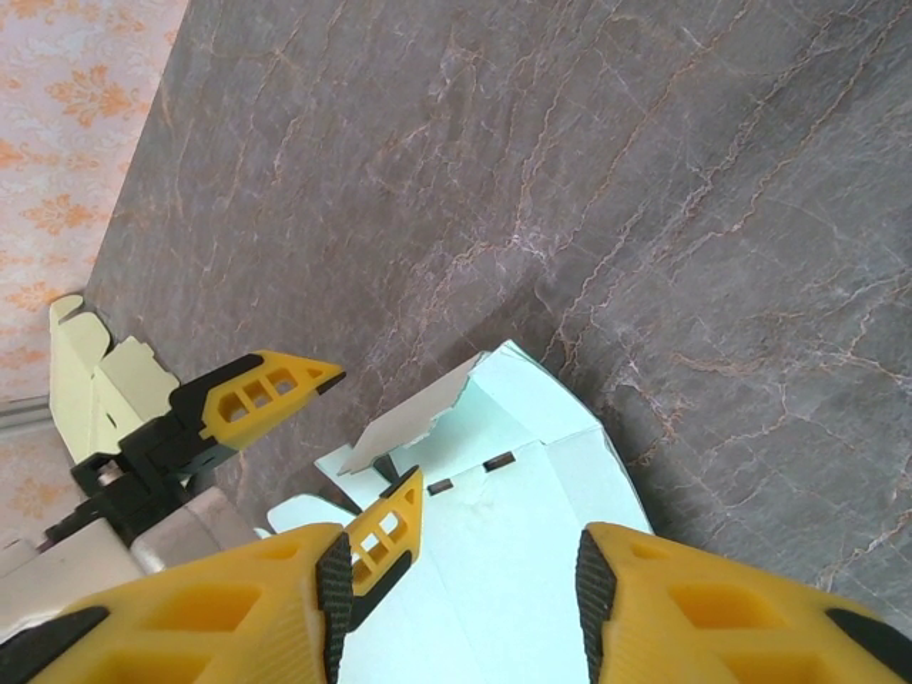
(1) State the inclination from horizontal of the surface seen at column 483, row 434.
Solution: 12°.
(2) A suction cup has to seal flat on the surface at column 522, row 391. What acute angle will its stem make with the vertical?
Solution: 35°.
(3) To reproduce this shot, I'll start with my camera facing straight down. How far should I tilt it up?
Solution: 41°.
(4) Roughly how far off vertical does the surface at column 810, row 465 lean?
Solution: 90°.
